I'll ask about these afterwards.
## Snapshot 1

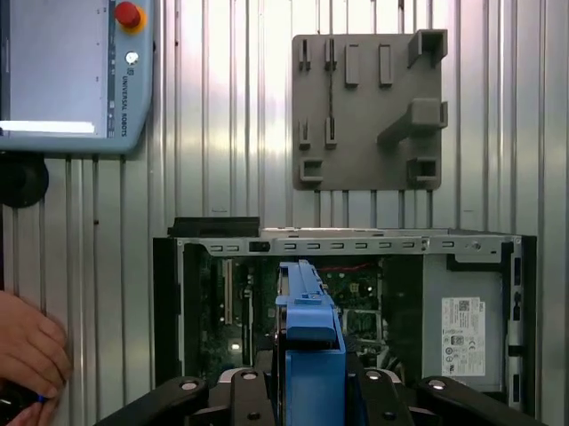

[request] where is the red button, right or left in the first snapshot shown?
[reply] left
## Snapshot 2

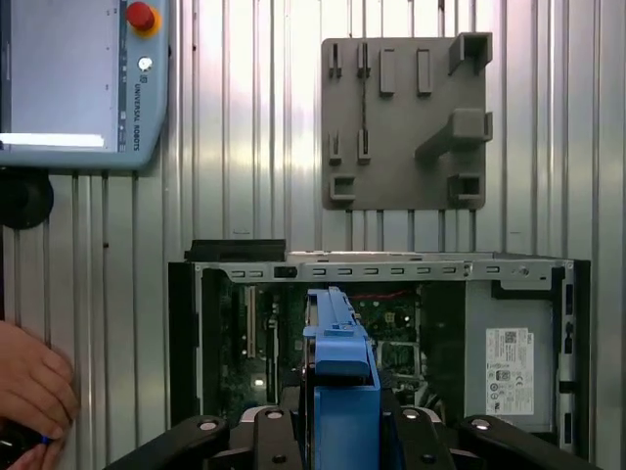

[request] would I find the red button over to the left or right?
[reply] left
